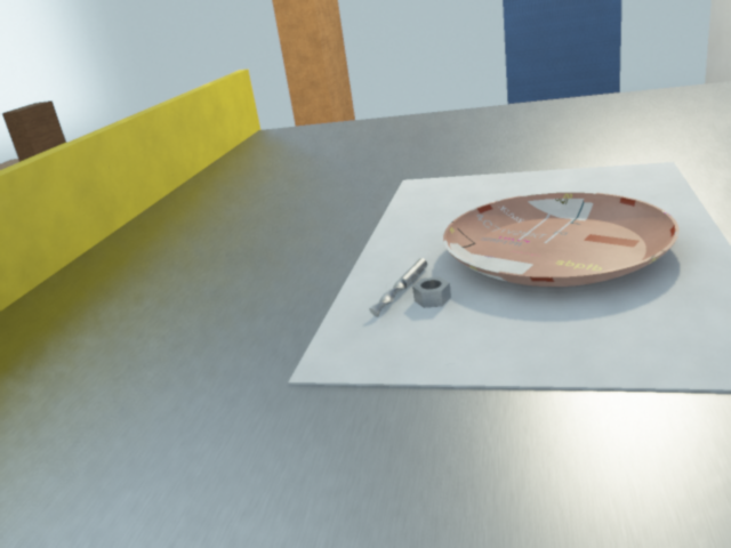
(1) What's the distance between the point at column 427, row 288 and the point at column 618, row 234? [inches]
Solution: About 7.4 inches.
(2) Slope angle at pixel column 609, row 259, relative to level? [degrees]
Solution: About 0°.
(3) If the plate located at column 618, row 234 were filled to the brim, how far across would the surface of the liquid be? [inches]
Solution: About 7.4 inches.
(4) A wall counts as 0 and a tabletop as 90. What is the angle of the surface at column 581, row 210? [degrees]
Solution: About 56°.
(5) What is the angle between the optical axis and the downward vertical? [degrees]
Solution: About 66°.
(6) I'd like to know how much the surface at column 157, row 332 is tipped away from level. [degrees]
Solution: About 0°.
